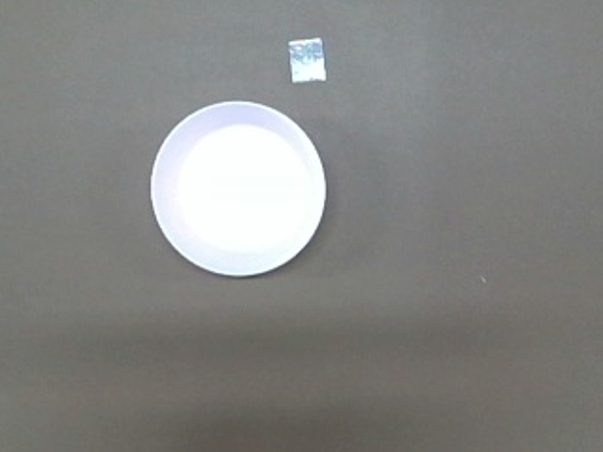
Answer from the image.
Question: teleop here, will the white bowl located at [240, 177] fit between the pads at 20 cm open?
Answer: Yes

